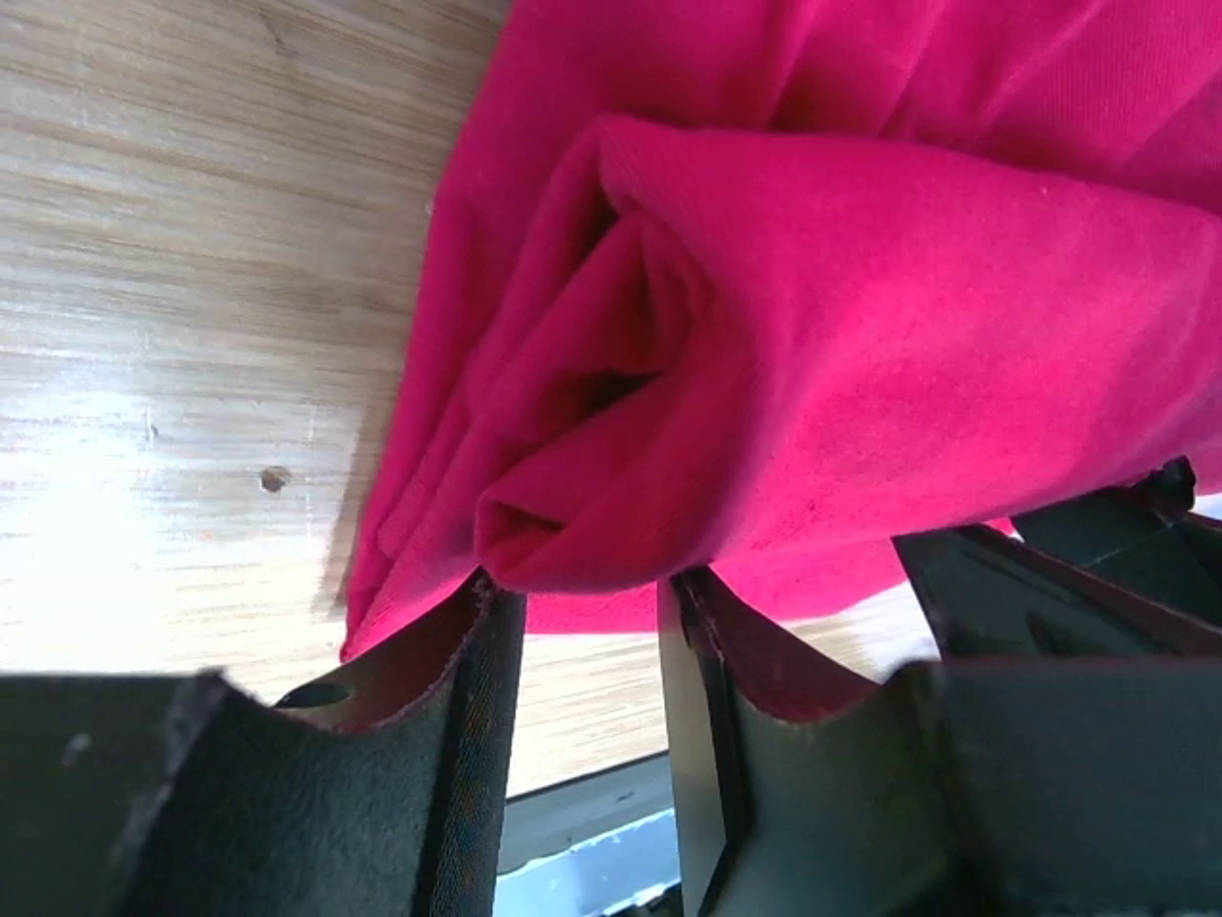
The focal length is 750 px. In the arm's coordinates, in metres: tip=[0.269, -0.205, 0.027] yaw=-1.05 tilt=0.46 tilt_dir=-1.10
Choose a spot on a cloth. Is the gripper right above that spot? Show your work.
Cloth: pixel (799, 281)
Spot straight below the gripper: (558, 488)
Gap right in the image ≈ 0.016 m
Gap up in the image ≈ 0.075 m
Image right, in the arm's axes = (cos(yaw), sin(yaw)) = (cos(-1.05), sin(-1.05)) = (0.498, -0.867)
Image up, in the arm's axes = (-sin(yaw), cos(yaw)) = (0.867, 0.498)
Move = gap right × image right + gap up × image up = 0.016 × (0.498, -0.867) + 0.075 × (0.867, 0.498) = (0.073, 0.023) m
Target = tip + move = (0.269, -0.205) + (0.073, 0.023) = (0.342, -0.182) m
Distance to move = √(0.073² + 0.023²) = 0.077 m
Lined up (within 0.02 m)? 0.077 ≥ 0.02, so no
